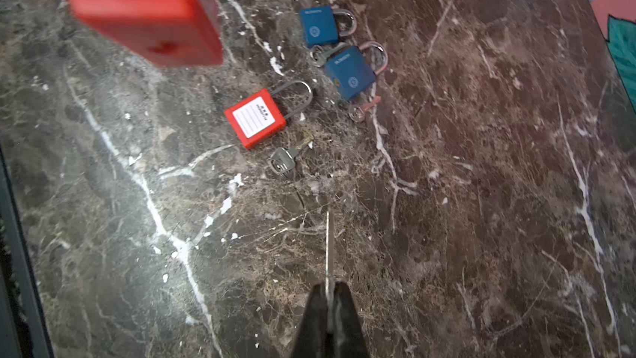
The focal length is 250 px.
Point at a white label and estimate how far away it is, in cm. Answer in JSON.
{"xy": [253, 115], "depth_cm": 24.1}
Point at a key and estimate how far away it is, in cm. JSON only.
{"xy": [283, 156], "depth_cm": 25.9}
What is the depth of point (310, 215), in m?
0.259
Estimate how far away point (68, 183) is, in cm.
22.4
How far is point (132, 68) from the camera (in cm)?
24.5
